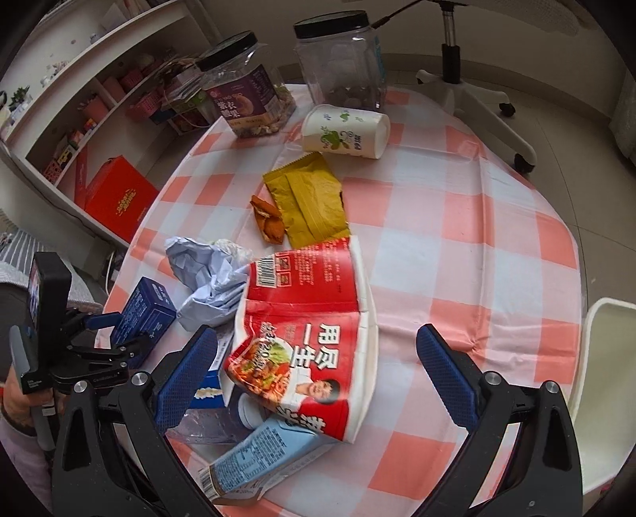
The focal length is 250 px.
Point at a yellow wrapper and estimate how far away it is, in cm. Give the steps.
Pixel: (310, 198)
Opposite edges: (280, 216), (341, 189)
Apparent span = sqrt((341 - 280)^2 + (216 - 189)^2) = 67 px
Actual span ≈ 7.1 cm
Depth = focal length * actual span / apparent span = 250 * 7.1 / 67 = 26.5 cm
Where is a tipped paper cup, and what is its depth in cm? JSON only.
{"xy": [346, 131], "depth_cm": 22.5}
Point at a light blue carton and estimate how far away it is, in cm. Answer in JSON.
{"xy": [262, 457], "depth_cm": 11.4}
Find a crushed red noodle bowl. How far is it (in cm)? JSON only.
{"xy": [310, 318], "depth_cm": 16.5}
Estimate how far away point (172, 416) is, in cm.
6.1
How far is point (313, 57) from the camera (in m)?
0.219
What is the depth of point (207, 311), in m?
0.172
